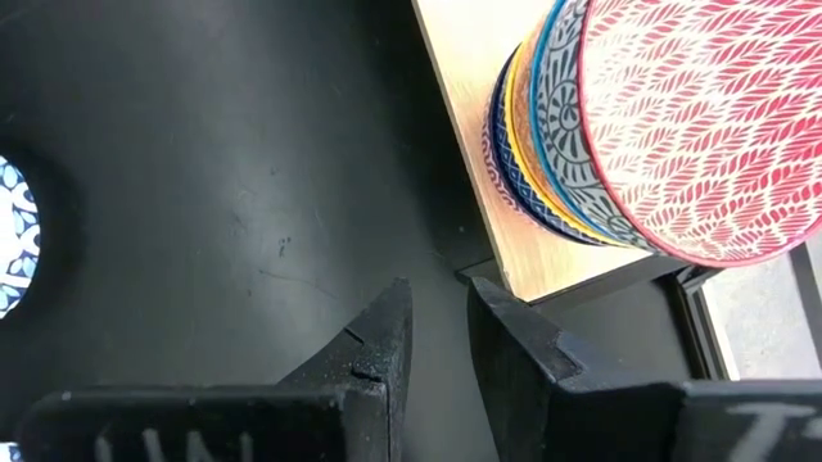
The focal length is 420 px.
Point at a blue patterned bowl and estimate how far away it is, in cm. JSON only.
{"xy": [21, 245], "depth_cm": 32.0}
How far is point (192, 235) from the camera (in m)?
0.374
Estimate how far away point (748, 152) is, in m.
0.167
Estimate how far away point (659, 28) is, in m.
0.172
